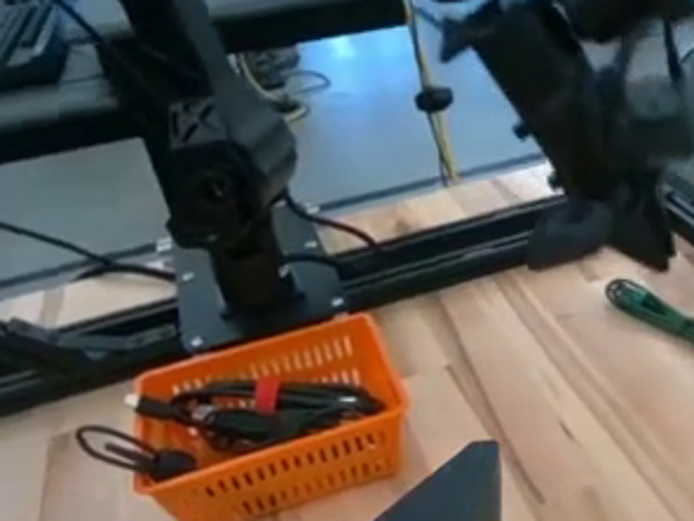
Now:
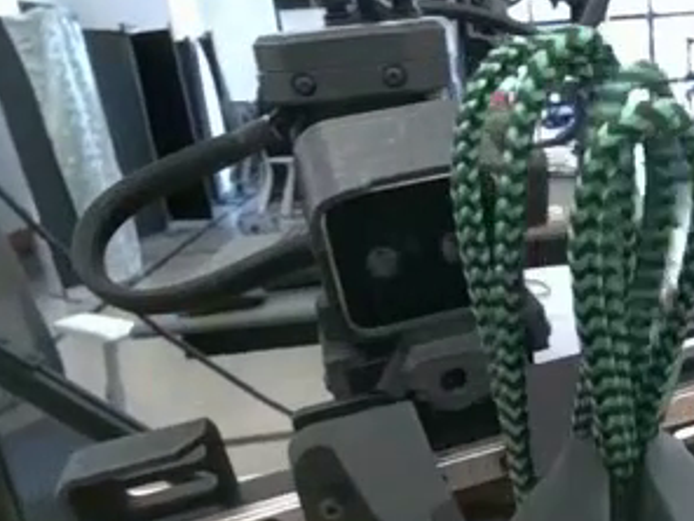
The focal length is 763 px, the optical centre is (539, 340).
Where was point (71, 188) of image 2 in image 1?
out of view
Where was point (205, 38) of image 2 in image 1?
out of view
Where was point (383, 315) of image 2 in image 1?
moved
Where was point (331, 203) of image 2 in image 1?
moved
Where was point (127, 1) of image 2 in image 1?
out of view
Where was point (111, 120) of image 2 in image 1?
out of view
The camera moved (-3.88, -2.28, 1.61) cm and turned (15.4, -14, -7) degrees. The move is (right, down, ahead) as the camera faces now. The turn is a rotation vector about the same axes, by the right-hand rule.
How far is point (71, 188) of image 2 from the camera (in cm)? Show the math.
Match in image 1: out of view, so can't triangulate
Estimated depth ≈ 435.4 cm
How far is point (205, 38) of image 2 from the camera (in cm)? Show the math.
Match in image 1: out of view, so can't triangulate
Estimated depth ≈ 497.8 cm
